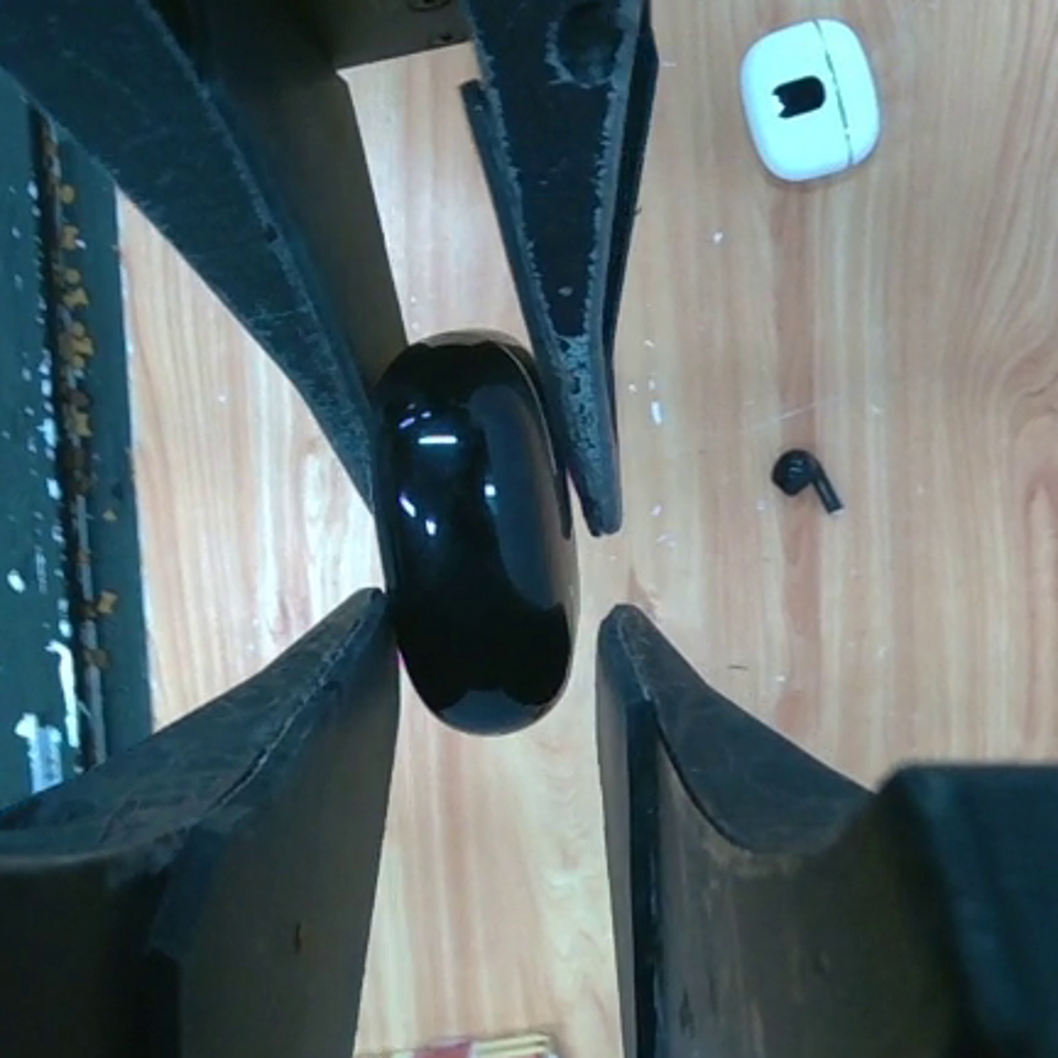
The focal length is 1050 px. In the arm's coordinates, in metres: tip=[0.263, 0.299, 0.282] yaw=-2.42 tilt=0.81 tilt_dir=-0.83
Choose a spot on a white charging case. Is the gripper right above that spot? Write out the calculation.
White charging case: at (809, 96)
Going straight down, the gripper lands at: (496, 618)
Offset right in the image ≈ 0.096 m
Offset up in the image ≈ 0.141 m
Image right, in the arm's axes = (cos(yaw), sin(yaw)) = (cos(-2.42), sin(-2.42)) = (-0.751, -0.661)
Image up, in the arm's axes = (-sin(yaw), cos(yaw)) = (0.661, -0.751)
Move = offset right × image right + offset up × image up = 0.096 × (-0.751, -0.661) + 0.141 × (0.661, -0.751) = (0.021, -0.169) m
New position = tip + move = (0.263, 0.299) + (0.021, -0.169) = (0.284, 0.130) m
Length of the move = √(0.021² + (-0.169)²) = 0.170 m
Lined up (within 0.02 m)? 0.170 ≥ 0.02, so no
